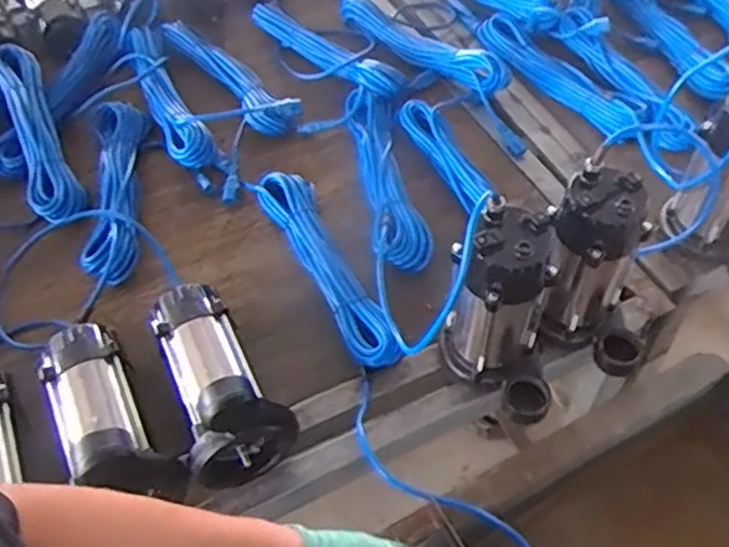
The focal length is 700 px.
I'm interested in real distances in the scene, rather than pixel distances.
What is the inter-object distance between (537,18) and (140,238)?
30.28 inches

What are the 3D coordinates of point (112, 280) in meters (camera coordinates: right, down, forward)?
(-0.338, 0.009, 0.954)

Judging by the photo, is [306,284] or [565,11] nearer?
[306,284]

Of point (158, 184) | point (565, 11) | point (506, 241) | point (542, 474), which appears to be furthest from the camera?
point (565, 11)

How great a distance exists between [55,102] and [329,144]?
440 mm

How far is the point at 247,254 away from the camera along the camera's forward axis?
39.31 inches

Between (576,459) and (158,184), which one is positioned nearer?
(576,459)

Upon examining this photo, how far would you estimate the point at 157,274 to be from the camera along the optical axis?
98.2 cm

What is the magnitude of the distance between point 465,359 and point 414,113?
44.0 centimetres

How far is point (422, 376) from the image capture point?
0.865 meters

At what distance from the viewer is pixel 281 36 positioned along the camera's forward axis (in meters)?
1.273

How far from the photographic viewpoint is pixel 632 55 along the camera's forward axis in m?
1.234

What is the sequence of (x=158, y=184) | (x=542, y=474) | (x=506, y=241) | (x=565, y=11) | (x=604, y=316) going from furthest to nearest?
(x=565, y=11), (x=158, y=184), (x=604, y=316), (x=542, y=474), (x=506, y=241)

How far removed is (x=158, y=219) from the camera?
1.060 metres

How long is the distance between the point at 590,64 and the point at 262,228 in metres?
0.638

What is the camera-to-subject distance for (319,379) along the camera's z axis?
2.834 ft

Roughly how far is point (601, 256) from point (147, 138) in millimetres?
714

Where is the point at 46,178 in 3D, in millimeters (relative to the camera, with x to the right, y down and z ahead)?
(-470, -140, 1054)

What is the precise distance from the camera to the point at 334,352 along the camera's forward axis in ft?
2.874

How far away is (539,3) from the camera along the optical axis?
1214mm

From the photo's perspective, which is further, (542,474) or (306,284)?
(306,284)

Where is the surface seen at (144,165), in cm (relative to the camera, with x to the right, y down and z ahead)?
(-33.2, -16.2, 107.3)

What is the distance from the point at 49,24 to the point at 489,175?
77.9cm
